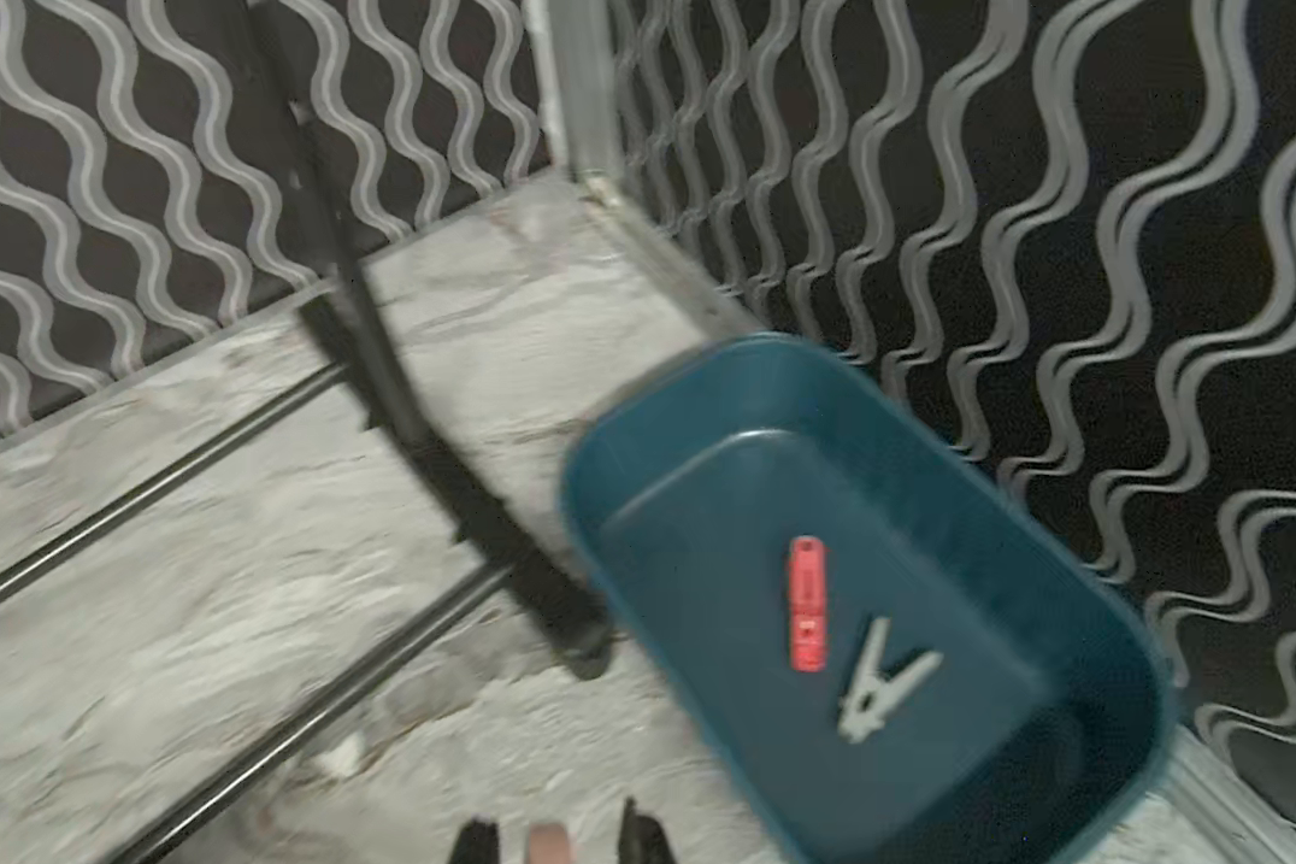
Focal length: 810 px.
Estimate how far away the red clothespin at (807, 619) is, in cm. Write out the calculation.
Real size: about 6.4 cm
Opposite edges: (807, 536), (807, 673)
Apparent size = 673 - 536 = 137 px
Distance = focal length * real size / apparent size = 810 * 6.4 / 137 = 37.8 cm
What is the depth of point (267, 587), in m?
0.465
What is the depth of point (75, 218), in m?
0.562
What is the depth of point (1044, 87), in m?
0.279
